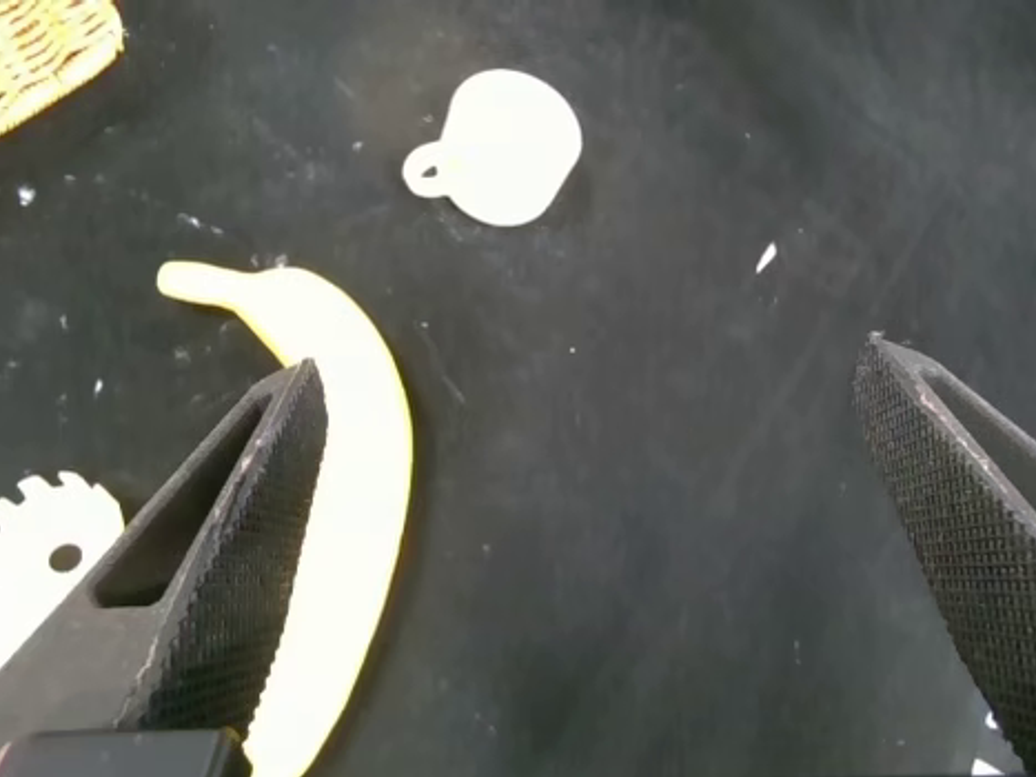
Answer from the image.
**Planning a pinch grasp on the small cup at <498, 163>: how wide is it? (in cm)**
~5.3 cm

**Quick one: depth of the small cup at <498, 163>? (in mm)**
~285 mm

